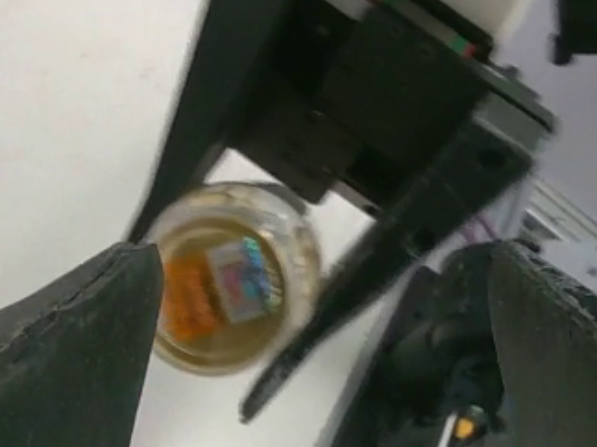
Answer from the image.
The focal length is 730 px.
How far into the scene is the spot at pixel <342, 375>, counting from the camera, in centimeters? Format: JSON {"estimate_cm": 51.7}
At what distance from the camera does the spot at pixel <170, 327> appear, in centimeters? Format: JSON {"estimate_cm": 17.5}
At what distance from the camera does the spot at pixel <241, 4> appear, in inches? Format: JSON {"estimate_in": 7.5}
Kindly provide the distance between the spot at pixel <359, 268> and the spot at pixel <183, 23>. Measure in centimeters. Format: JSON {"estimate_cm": 46.1}
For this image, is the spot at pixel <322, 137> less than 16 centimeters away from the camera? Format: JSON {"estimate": false}
